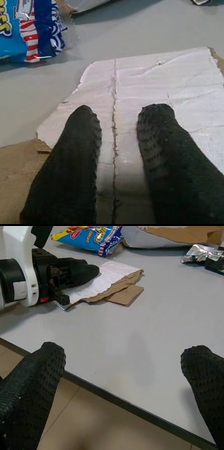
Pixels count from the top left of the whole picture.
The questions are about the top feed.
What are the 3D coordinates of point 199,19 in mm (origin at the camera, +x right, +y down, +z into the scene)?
(66, -70, 194)

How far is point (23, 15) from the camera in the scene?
0.507 ft

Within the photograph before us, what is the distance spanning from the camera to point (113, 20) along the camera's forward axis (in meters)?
0.20

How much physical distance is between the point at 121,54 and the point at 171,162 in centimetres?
10.6

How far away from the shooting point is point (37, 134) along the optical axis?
0.11m

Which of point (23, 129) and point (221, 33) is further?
point (221, 33)

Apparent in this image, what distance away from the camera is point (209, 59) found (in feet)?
0.47

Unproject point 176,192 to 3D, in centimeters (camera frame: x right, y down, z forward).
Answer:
(1.7, 2.1, 6.8)

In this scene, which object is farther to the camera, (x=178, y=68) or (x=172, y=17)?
(x=172, y=17)

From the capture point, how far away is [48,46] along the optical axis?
0.15 m

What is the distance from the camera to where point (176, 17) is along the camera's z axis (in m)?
0.20

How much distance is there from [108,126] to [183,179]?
2.05 inches

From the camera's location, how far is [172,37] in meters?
0.18

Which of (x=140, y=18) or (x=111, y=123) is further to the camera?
(x=140, y=18)

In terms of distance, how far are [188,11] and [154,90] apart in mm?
109

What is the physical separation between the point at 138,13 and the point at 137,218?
0.17 meters

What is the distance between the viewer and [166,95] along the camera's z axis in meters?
0.13

